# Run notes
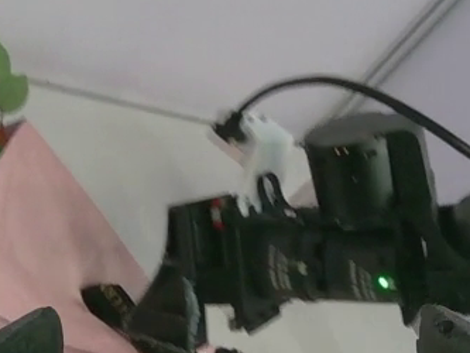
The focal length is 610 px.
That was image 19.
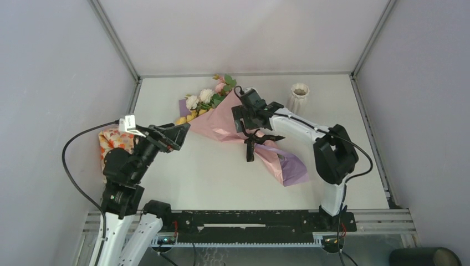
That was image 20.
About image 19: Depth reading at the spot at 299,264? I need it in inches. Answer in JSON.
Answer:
{"result_in": 15.1}
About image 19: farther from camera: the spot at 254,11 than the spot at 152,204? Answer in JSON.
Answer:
{"result": true}
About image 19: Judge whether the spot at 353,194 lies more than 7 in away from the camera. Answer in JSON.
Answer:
{"result": true}
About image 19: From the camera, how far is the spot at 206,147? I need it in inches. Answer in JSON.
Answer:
{"result_in": 34.7}
